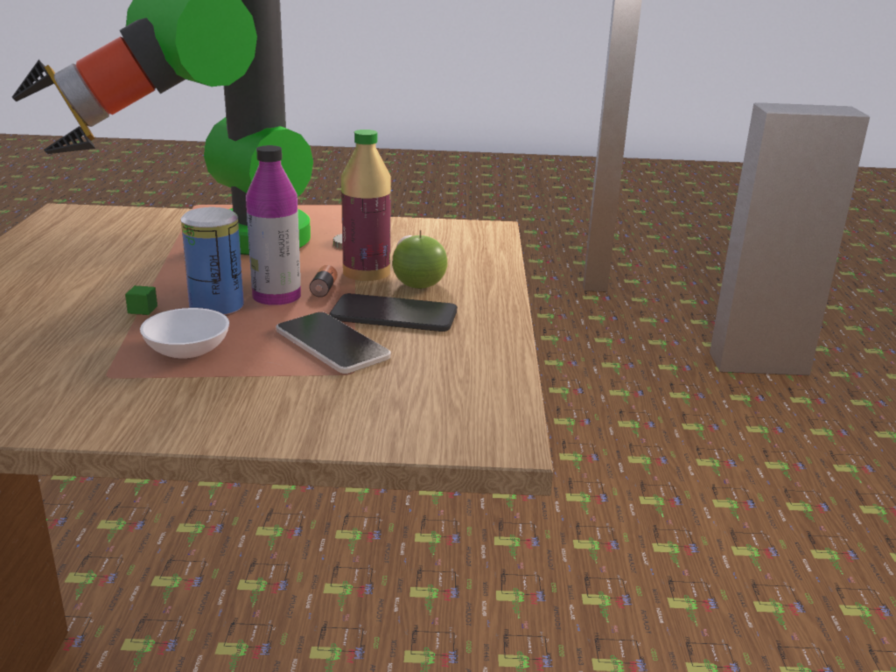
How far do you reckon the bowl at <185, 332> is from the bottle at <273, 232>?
Around 0.16m.
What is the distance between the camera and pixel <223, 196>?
Around 4.68m.
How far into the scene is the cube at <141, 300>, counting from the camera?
Around 1.10m.
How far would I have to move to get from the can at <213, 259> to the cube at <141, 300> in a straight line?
Around 0.11m.
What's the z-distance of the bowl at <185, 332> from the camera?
Around 1.05m.
